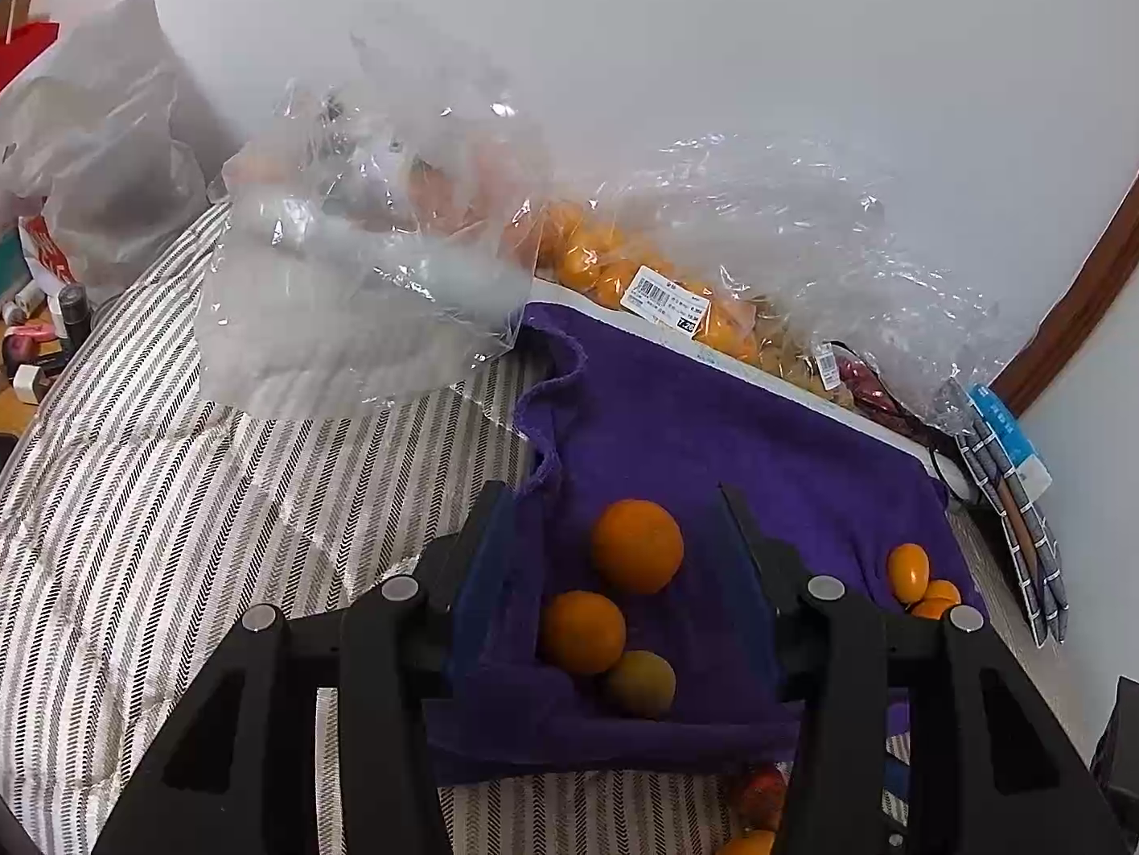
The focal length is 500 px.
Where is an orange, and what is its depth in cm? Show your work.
Pixel: (635, 540)
Opposite edges: (604, 578), (669, 513)
Size in the image = √((669 − 604)² + (578 − 513)²) = 92 px
Real size ≈ 3.7 cm
Depth = focal length × real size ÷ size in the image = 500 × 3.7 ÷ 92 = 20.1 cm
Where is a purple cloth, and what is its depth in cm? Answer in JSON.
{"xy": [627, 420], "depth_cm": 27.2}
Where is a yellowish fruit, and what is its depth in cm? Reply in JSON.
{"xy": [640, 682], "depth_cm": 14.6}
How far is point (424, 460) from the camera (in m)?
0.202
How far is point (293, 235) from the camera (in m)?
0.150
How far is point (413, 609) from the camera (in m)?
0.069
